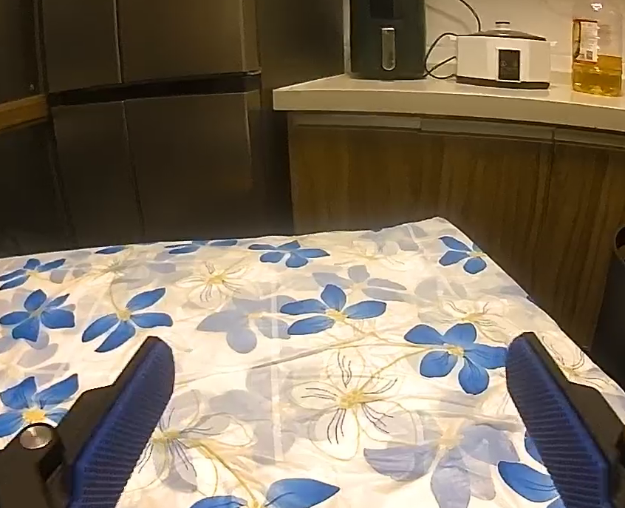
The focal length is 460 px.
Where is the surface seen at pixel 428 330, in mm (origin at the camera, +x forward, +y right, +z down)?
(415, 107, 72)

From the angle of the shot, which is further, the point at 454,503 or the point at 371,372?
the point at 371,372

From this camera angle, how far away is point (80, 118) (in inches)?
44.26

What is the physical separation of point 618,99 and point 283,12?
2.874ft

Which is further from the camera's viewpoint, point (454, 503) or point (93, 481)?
point (454, 503)

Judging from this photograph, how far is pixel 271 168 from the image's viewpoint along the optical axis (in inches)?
41.95

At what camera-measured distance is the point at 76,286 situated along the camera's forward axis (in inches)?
19.64

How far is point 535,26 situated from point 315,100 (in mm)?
810

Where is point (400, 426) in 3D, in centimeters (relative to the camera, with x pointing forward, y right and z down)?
(30.6, 6.1, 12.4)

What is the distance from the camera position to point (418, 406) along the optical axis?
12.68 inches

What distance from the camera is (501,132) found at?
890 mm

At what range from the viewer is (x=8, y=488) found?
0.06m

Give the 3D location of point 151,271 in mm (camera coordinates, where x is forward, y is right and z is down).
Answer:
(532, -196, 23)

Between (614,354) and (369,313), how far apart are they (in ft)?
0.84

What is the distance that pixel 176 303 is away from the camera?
465 millimetres

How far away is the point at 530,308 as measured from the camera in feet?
1.47

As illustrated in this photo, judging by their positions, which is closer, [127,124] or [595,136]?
[595,136]

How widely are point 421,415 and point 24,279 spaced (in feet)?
1.67

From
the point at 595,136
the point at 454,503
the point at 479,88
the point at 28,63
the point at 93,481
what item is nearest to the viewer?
the point at 93,481

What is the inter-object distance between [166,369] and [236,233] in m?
0.99

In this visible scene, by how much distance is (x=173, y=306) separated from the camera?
459 millimetres

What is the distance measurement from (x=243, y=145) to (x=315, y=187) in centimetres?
21.7

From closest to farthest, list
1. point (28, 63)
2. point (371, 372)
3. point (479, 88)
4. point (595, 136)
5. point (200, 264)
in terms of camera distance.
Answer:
1. point (371, 372)
2. point (200, 264)
3. point (595, 136)
4. point (479, 88)
5. point (28, 63)
